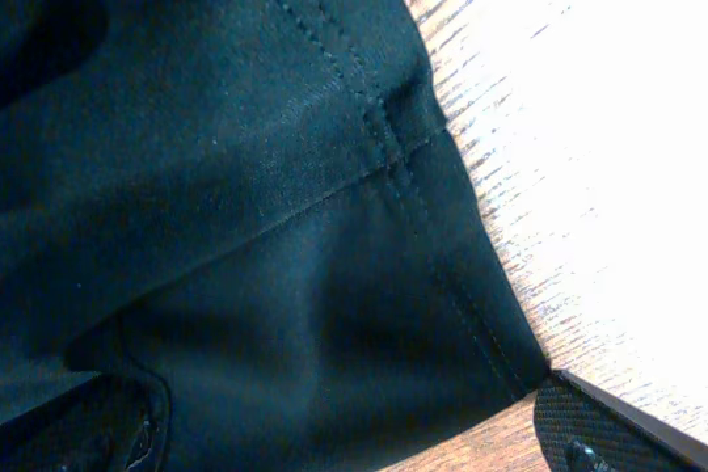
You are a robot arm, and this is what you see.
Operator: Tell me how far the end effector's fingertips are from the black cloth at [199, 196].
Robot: around 5.2 centimeters
